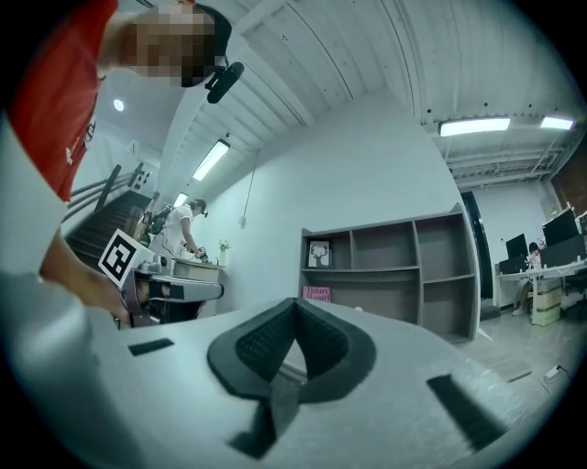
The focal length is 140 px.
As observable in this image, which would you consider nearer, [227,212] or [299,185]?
[299,185]

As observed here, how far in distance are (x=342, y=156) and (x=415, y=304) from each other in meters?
1.152

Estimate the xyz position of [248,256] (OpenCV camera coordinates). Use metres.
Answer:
(-0.507, 0.263, 1.413)

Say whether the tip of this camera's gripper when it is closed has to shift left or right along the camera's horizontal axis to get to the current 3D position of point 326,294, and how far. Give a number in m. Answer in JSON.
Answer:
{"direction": "right", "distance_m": 0.184}

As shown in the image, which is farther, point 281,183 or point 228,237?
point 228,237

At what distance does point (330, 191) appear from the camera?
40.51 inches

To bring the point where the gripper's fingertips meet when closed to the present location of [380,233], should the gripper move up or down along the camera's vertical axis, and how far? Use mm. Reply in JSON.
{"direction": "up", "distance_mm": 43}

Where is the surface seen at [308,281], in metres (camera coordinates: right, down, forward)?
(0.082, 0.323, 0.855)

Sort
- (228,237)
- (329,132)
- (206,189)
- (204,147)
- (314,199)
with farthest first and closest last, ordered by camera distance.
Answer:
(206,189) > (204,147) > (228,237) > (329,132) > (314,199)

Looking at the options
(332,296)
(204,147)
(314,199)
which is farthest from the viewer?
(204,147)

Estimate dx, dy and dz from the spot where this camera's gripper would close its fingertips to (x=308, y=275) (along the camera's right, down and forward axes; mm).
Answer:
(88, 228, 751)

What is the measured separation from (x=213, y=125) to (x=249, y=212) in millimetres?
1528

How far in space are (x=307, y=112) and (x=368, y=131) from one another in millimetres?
789

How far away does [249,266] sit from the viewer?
1.358 meters

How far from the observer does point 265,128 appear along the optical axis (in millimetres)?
1742

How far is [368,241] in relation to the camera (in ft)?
2.467

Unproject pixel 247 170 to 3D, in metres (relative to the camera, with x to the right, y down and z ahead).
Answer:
(-0.797, -0.992, 2.093)

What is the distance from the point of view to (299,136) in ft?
4.994

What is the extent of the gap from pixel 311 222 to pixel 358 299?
2.064 ft

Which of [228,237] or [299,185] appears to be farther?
[228,237]

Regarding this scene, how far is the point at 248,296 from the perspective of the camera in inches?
48.73

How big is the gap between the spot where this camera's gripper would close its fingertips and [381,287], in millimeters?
742

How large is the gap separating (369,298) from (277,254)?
774 millimetres

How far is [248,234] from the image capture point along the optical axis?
60.10 inches

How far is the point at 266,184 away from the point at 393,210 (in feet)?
4.445

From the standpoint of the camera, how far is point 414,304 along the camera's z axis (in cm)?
50.9

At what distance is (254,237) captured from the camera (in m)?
1.429
